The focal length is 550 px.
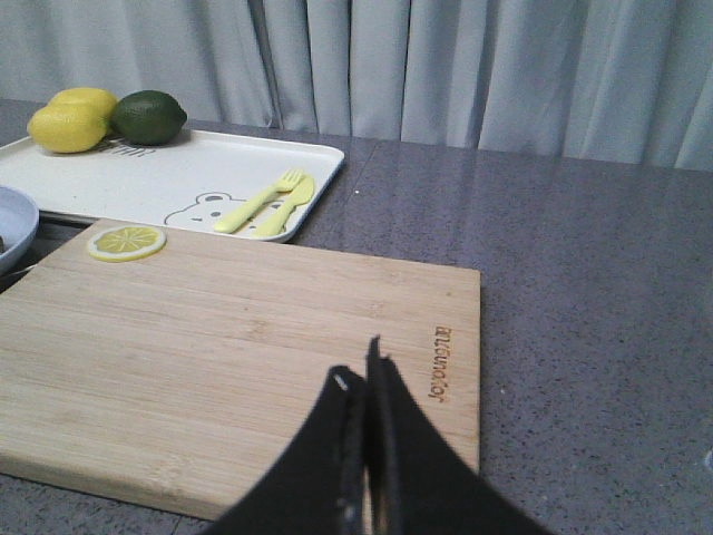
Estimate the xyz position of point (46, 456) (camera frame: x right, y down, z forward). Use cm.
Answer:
(-14.7, 9.7, 26.6)

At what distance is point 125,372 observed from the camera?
31.6 centimetres

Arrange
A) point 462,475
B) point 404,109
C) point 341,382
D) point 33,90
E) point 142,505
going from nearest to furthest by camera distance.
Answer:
point 462,475
point 341,382
point 142,505
point 404,109
point 33,90

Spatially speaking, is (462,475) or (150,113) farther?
(150,113)

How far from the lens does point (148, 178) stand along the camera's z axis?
23.77 inches

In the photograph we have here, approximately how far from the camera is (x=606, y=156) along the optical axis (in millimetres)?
732

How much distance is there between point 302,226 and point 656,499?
35.3 centimetres

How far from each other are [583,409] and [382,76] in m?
0.53

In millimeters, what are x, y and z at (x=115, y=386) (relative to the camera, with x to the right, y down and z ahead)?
(-132, 73, 307)

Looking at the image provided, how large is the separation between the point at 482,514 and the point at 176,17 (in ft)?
2.69

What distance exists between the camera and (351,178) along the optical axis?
0.64 m

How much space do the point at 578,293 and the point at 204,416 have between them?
0.31 m

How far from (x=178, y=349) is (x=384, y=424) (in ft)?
0.90

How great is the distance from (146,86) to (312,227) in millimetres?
455

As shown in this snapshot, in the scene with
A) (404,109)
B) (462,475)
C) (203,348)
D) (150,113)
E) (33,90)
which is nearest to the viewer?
(462,475)

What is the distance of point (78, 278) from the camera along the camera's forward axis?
40.0 cm

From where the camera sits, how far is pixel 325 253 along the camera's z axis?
0.45 metres

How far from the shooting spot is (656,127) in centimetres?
70.5

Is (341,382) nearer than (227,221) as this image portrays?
Yes

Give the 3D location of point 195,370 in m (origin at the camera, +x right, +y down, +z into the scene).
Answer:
(-0.092, 0.067, 0.320)

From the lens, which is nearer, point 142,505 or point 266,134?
point 142,505

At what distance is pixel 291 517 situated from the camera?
0.211ft

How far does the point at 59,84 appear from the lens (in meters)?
0.84
